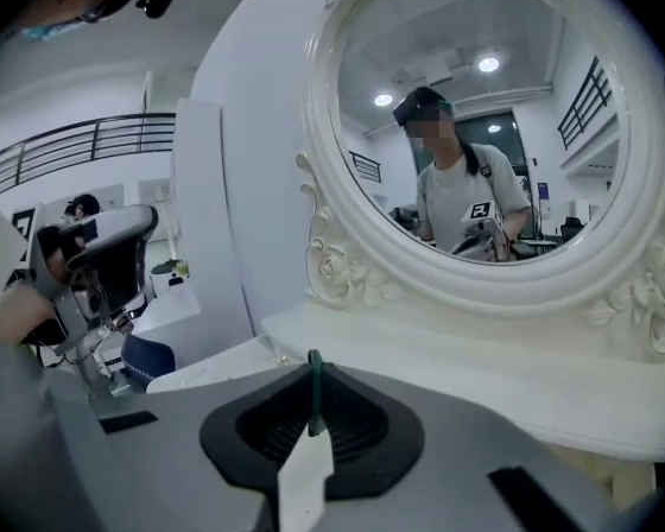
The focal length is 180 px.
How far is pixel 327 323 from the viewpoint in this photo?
320 mm

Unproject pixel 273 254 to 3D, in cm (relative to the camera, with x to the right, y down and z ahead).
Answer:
(-19.6, -3.9, 58.2)

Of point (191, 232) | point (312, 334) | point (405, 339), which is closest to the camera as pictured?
point (405, 339)

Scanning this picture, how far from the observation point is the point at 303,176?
1.144 ft

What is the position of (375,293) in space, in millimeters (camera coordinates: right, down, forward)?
(72, 46, 292)

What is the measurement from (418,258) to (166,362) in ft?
3.157

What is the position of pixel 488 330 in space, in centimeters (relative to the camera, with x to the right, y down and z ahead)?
(19.5, 7.7, 17.6)

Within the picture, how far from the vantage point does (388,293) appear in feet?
0.901

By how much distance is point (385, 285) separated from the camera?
27.7 centimetres

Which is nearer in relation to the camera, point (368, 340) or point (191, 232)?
point (368, 340)

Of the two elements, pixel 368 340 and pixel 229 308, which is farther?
pixel 229 308

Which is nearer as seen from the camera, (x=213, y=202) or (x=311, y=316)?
(x=311, y=316)

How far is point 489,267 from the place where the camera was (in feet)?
0.559

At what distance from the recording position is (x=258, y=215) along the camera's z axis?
0.607m

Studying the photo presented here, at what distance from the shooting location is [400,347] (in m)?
0.218

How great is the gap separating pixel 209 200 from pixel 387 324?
94.3cm

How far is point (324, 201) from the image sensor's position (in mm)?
318

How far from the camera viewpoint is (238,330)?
2.795ft

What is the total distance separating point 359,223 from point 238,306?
841mm

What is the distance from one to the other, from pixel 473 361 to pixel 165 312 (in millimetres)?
1266

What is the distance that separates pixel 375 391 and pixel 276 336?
266 mm

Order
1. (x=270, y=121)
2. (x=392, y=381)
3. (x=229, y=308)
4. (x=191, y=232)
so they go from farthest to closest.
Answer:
(x=229, y=308)
(x=191, y=232)
(x=270, y=121)
(x=392, y=381)

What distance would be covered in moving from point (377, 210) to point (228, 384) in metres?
0.282
